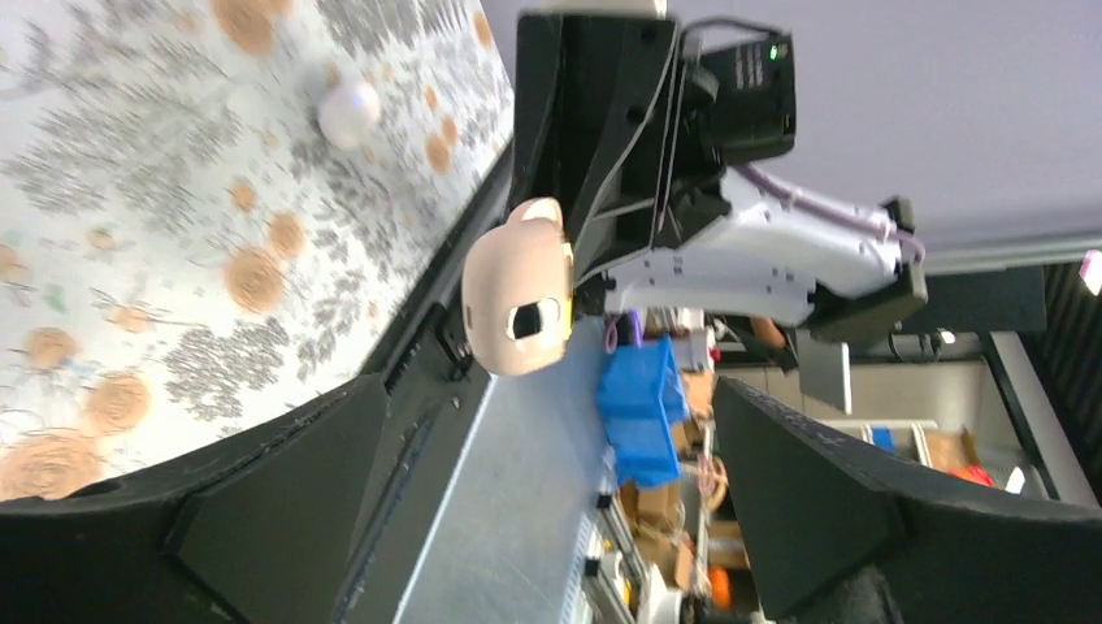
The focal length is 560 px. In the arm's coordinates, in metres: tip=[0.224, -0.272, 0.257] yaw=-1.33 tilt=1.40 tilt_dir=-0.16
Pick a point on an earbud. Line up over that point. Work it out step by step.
Earbud: pixel (350, 111)
Going straight down, the gripper lands at: (30, 417)
Error right in the image ≈ 0.134 m
Error up in the image ≈ 0.237 m
Image right, in the arm's axes = (cos(yaw), sin(yaw)) = (cos(-1.33), sin(-1.33)) = (0.238, -0.971)
Image up, in the arm's axes = (-sin(yaw), cos(yaw)) = (0.971, 0.238)
Move = error right · image right + error up · image up = 0.134 · (0.238, -0.971) + 0.237 · (0.971, 0.238) = (0.262, -0.074) m
Goal = tip + move = (0.224, -0.272) + (0.262, -0.074) = (0.486, -0.346) m
Distance to move = √(0.262² + (-0.074)²) = 0.272 m
Already lined up (within 0.02 m)? 0.272 ≥ 0.02, so no
